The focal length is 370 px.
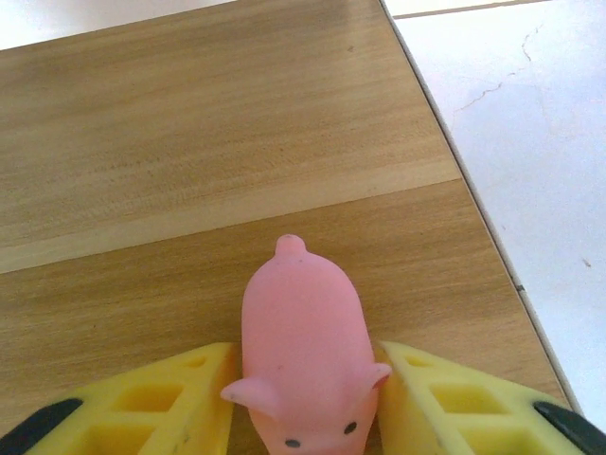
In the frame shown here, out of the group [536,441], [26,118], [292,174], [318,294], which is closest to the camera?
[536,441]

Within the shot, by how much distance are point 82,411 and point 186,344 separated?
44 mm

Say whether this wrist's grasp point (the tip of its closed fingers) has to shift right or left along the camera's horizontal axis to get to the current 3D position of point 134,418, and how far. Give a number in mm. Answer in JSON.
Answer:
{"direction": "left", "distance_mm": 28}

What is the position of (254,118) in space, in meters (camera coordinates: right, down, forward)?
(-0.018, -0.040, 0.139)

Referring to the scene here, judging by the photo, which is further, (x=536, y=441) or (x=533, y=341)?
(x=533, y=341)

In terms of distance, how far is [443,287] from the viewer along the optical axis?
0.340 ft

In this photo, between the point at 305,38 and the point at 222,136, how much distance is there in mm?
60

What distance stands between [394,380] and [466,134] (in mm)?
301

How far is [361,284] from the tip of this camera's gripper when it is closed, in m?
0.026

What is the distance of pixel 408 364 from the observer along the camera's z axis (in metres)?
0.077

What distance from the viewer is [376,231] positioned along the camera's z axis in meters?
0.114

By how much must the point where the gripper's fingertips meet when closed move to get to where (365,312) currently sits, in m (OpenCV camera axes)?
(0.016, -0.010, 0.009)

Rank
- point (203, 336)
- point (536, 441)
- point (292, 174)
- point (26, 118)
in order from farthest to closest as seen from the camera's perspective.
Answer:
1. point (26, 118)
2. point (292, 174)
3. point (203, 336)
4. point (536, 441)

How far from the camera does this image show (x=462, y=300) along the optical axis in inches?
3.99

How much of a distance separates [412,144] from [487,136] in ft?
0.777

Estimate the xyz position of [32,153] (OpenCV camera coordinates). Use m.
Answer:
(-0.103, -0.029, 0.142)

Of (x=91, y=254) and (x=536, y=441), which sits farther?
(x=91, y=254)

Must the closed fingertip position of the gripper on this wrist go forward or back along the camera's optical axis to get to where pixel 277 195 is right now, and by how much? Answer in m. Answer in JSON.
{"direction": "forward", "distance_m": 0.029}

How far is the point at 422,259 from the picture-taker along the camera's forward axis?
10.8cm

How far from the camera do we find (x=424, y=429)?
2.31 inches

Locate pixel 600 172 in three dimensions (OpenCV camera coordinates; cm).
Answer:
(24.3, -4.5, 29.8)

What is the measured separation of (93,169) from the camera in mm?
135

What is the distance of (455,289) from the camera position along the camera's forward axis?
0.103 metres

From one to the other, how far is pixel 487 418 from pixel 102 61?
0.615 ft

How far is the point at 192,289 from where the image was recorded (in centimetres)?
11.1

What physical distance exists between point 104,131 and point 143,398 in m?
0.110

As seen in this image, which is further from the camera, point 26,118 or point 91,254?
point 26,118
